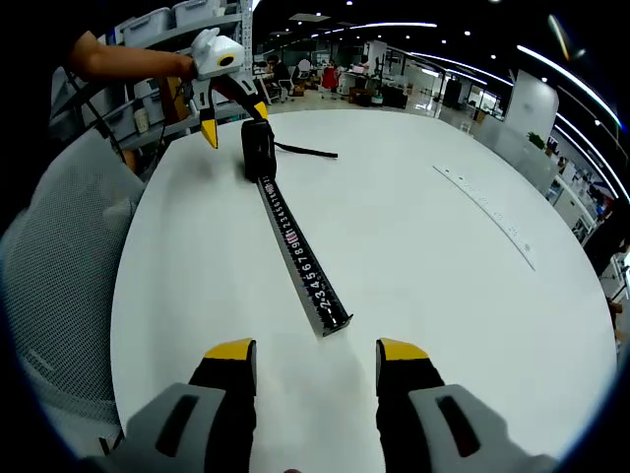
(1) Is pixel (400, 356) nearer to the camera than pixel (387, 206), or the other way round?
Solution: Pixel (400, 356).
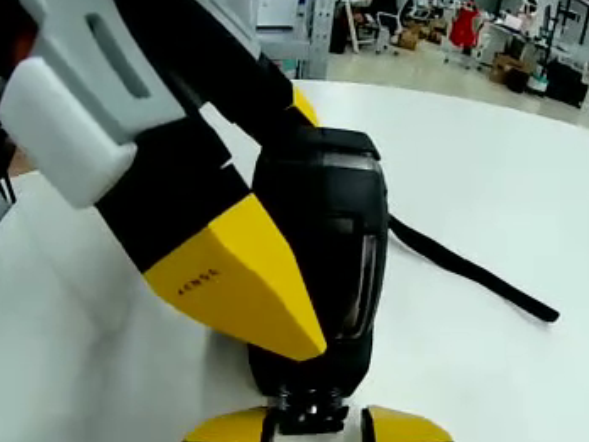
(2) Is pixel (337, 346) nearer to the camera than pixel (190, 348), or the other way round?
Solution: Pixel (337, 346).
